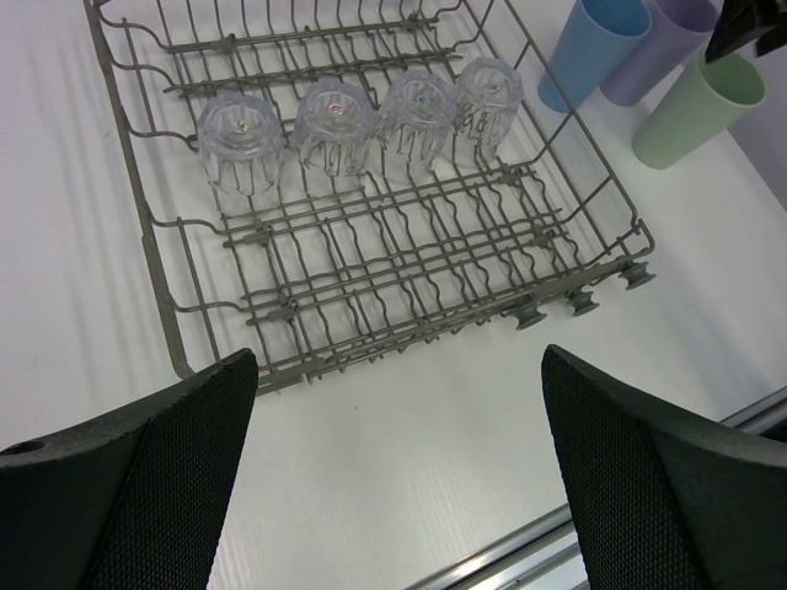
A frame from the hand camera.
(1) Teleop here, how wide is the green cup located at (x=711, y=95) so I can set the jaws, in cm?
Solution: 7.5 centimetres
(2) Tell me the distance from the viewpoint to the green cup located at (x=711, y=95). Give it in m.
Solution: 0.502 metres
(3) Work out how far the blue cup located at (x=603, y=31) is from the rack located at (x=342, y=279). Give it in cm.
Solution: 37.8 centimetres
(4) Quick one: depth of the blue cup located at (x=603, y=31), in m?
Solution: 0.502 metres
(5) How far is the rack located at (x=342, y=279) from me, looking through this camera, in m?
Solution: 0.471 metres
